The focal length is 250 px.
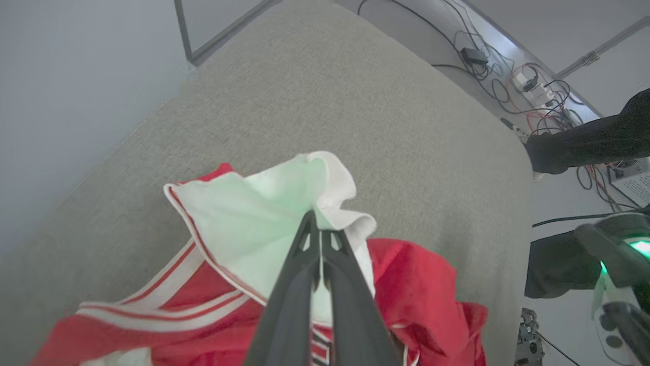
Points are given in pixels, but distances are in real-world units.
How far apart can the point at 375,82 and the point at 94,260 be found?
40.2 cm

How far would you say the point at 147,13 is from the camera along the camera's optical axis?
1.178 feet

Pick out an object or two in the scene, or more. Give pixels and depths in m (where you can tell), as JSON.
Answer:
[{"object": "garment", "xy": [271, 203]}, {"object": "person", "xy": [594, 138], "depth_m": 0.685}]

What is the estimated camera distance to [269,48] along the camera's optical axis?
0.337m

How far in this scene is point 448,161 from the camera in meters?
0.384

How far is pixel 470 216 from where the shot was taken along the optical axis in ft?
1.156

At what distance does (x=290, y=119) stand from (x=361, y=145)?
0.319 feet

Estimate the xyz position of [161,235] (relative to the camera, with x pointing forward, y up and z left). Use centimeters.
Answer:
(20.3, -3.5, 13.6)

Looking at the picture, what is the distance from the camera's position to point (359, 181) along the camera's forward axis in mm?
298

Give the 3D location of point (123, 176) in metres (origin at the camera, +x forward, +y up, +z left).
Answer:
(0.214, 0.015, 0.178)

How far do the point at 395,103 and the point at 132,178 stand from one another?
35.8cm

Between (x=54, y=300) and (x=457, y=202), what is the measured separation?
1.434 ft

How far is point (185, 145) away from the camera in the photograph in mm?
242

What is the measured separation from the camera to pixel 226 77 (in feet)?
0.959

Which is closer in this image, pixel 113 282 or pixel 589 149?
pixel 113 282

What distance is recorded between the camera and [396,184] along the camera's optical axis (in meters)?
0.323

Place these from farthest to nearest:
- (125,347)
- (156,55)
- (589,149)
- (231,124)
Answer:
(589,149) → (156,55) → (231,124) → (125,347)

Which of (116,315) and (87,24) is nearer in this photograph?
(116,315)
